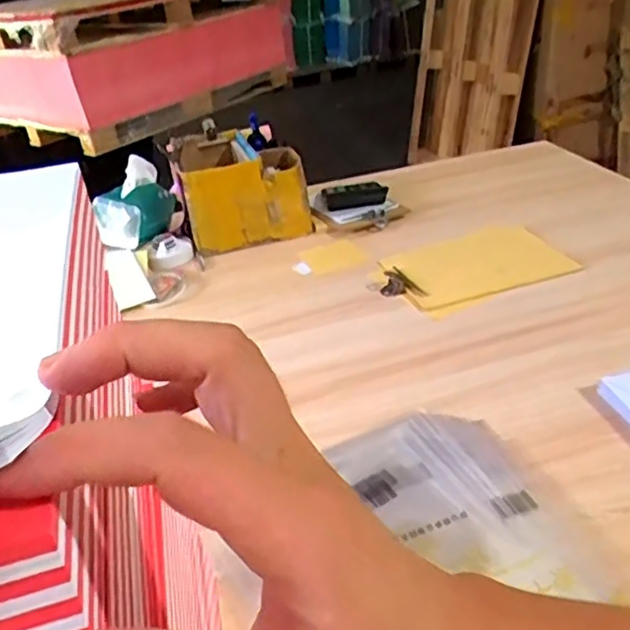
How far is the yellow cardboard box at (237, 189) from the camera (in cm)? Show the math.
Endpoints: (185, 199), (304, 175)
Physical span ~ 22.5 cm
Span in pixels = sqrt((304 - 185)**2 + (199 - 175)**2) = 121 px
Focal length ~ 650 px
Distance = focal length * physical span / span in pixels = 650 * 22.5 / 121 = 120.9 cm
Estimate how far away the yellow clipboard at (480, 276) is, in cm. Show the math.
Endpoints: (381, 261), (580, 267)
Physical span ~ 30.9 cm
Span in pixels = sqrt((580 - 381)**2 + (267 - 261)**2) = 199 px
Distance = focal length * physical span / span in pixels = 650 * 30.9 / 199 = 100.9 cm
